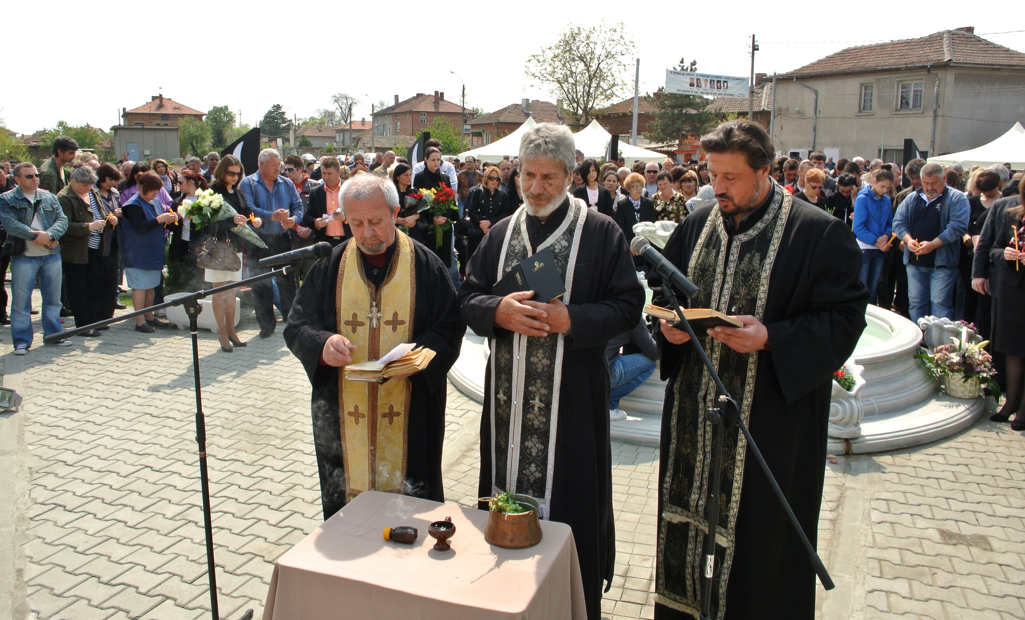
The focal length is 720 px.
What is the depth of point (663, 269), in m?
2.393
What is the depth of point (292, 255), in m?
3.078
